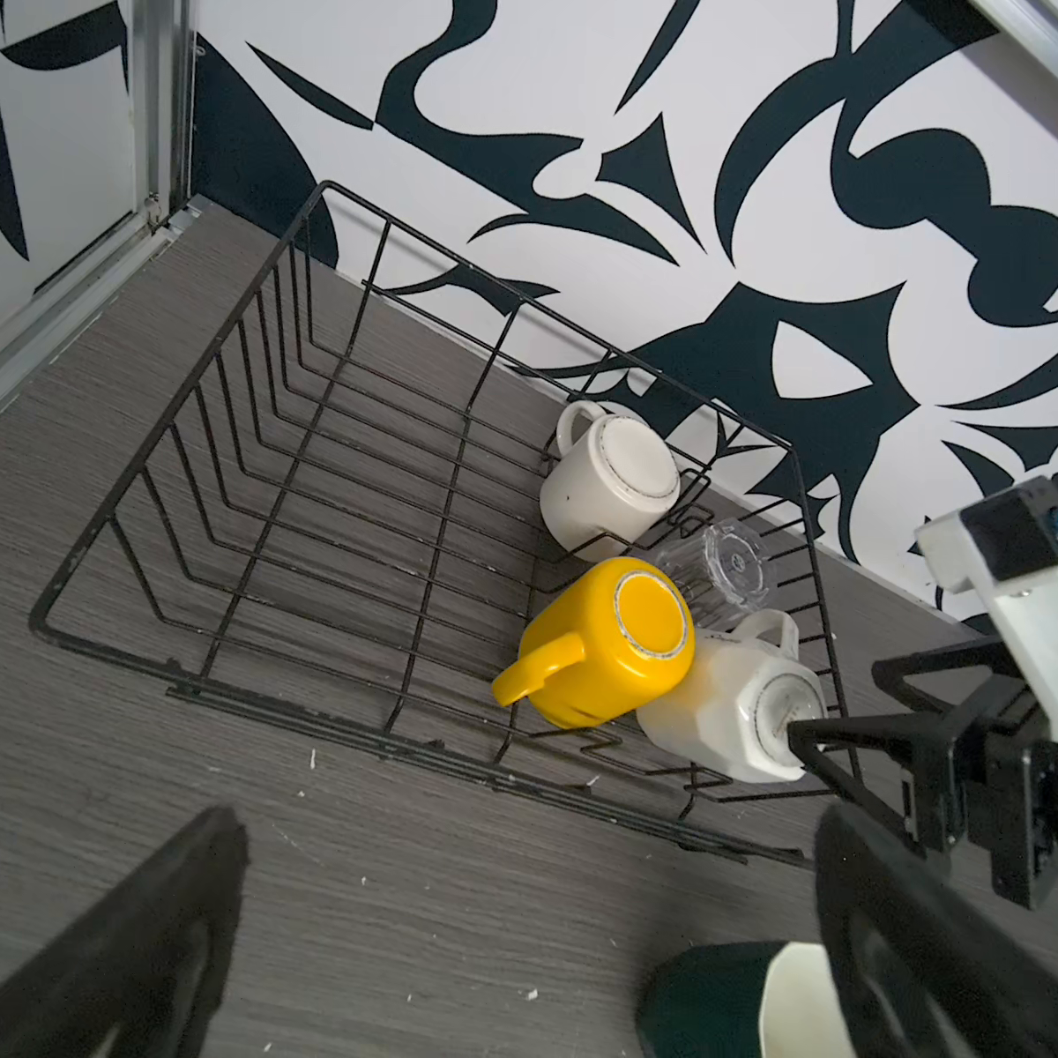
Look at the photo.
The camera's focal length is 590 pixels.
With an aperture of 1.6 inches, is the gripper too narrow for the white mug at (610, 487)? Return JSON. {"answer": true}
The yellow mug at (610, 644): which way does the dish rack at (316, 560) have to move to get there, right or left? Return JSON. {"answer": "right"}
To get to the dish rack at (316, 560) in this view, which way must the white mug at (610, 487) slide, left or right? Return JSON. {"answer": "left"}
